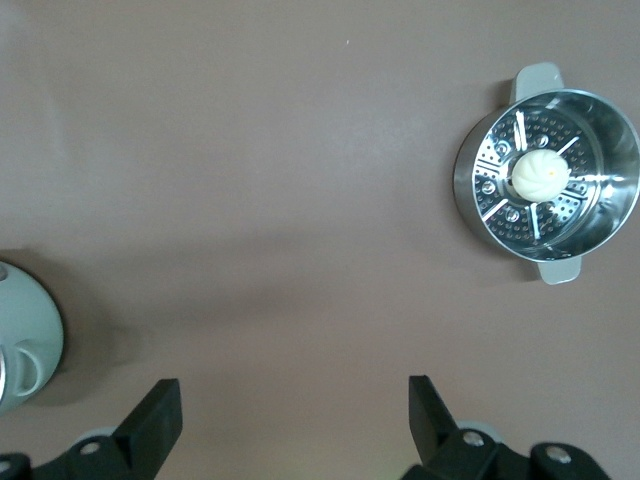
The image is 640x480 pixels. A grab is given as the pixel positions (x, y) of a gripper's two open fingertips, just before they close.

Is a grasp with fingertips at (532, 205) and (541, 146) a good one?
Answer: Yes

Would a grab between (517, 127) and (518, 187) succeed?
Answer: No

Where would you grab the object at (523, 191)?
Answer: [[534, 206], [537, 146]]

